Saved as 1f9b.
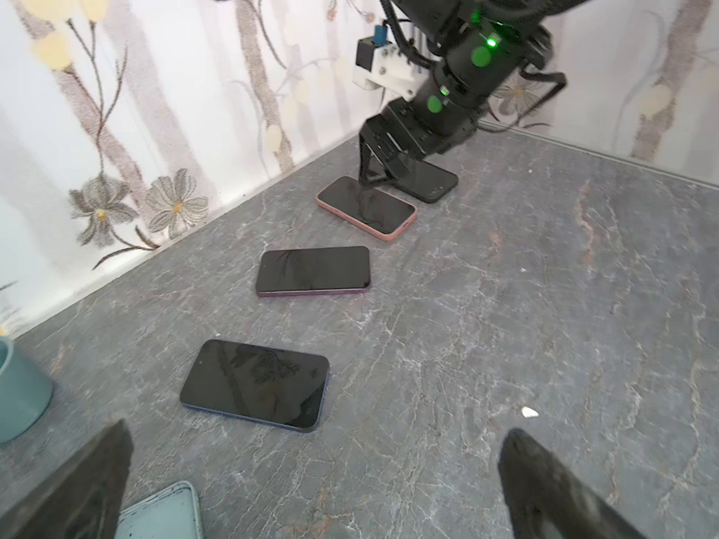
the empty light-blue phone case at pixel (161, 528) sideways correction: 12 cm left
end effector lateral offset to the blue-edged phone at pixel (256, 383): 5 cm left
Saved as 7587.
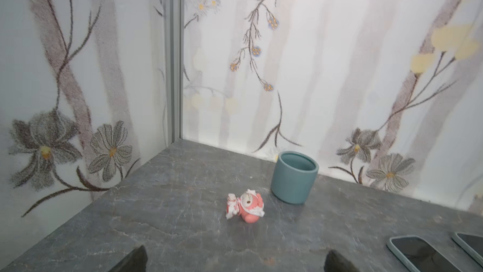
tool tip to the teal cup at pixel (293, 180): 25 cm
